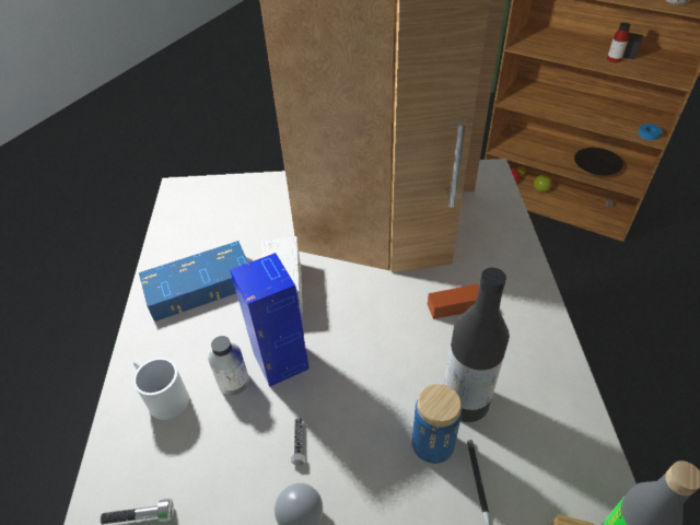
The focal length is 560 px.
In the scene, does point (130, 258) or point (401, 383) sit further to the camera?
point (130, 258)

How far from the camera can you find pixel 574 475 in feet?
2.696

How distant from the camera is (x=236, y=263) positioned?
1.075 metres

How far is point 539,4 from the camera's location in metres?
1.962

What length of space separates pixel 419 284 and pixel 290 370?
30.6 cm

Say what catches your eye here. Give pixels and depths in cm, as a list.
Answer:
- mug [156,381]: 92.6 cm
- jar [436,423]: 75.1 cm
- pen [478,480]: 81.2 cm
- bottle [478,348]: 74.6 cm

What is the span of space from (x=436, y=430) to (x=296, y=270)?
39.4 cm

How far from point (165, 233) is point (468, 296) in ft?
2.128

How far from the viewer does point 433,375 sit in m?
0.944

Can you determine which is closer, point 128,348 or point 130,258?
point 128,348

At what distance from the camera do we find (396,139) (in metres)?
0.877

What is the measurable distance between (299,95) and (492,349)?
0.482m

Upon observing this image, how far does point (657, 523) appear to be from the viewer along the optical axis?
24.74 inches

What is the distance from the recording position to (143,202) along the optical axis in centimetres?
238.5

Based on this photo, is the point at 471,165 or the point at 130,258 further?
the point at 130,258

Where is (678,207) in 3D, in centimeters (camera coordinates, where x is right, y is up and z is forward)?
(131.4, 22.1, 225.4)

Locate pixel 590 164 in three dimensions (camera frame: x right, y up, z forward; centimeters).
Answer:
(89.9, 36.6, 211.0)

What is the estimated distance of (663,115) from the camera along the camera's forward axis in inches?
77.00
